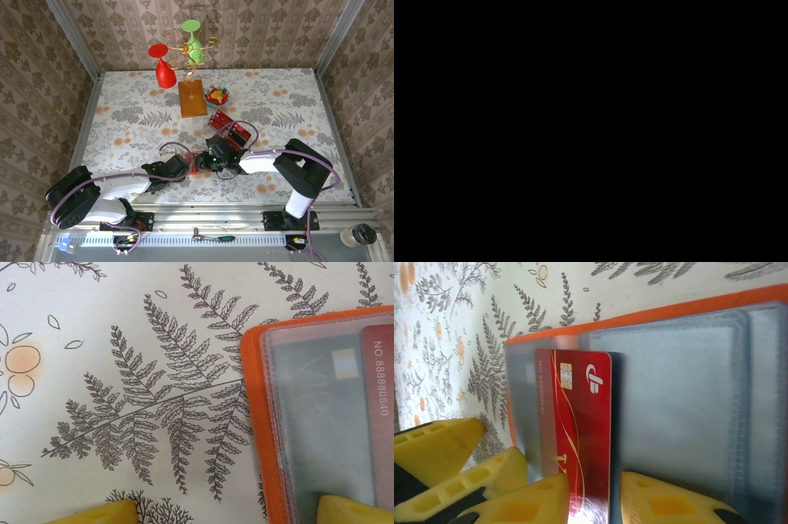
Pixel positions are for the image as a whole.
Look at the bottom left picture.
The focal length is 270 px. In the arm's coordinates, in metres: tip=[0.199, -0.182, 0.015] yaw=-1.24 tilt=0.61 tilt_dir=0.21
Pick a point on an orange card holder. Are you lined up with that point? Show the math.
Orange card holder: at (259, 419)
Spot straight below the gripper: (226, 509)
Error right in the picture ≈ 0.013 m
Error up in the picture ≈ 0.032 m
Picture right, in the arm's axes = (cos(yaw), sin(yaw)) = (cos(-1.24), sin(-1.24)) = (0.325, -0.946)
Picture up, in the arm's axes = (-sin(yaw), cos(yaw)) = (0.946, 0.325)
Move = error right · picture right + error up · picture up = 0.013 · (0.325, -0.946) + 0.032 · (0.946, 0.325) = (0.034, -0.002) m
Target = tip + move = (0.199, -0.182) + (0.034, -0.002) = (0.233, -0.184) m
Length of the move = √(0.034² + (-0.002)²) = 0.034 m
Lined up (within 0.02 m)? 0.034 ≥ 0.02, so no
